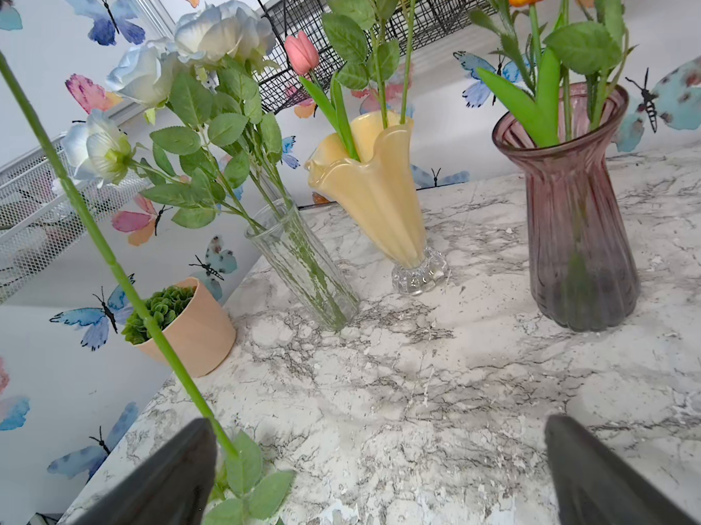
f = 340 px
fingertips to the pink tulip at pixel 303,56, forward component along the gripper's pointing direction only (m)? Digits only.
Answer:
0.42
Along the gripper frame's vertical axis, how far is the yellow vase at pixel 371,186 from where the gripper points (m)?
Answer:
down 0.03
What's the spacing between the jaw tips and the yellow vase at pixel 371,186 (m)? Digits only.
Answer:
0.32
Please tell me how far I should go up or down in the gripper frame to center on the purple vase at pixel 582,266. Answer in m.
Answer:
down 0.07
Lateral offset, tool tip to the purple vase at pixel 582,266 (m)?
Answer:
right 0.19
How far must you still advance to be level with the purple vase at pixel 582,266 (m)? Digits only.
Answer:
0.22
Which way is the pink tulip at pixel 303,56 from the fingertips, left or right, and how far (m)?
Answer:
left 0.09
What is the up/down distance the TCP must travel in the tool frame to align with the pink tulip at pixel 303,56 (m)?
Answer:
up 0.09
